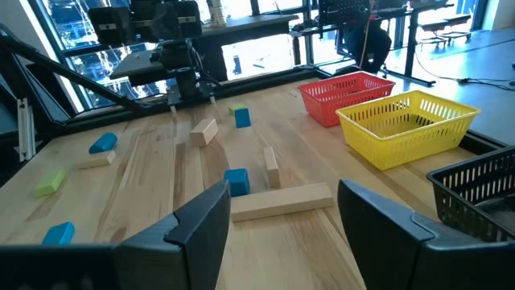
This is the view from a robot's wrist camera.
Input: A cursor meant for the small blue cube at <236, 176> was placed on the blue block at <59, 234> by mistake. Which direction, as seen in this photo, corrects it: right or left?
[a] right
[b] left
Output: [a]
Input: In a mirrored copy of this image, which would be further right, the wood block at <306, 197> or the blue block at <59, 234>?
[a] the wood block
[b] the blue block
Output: [b]
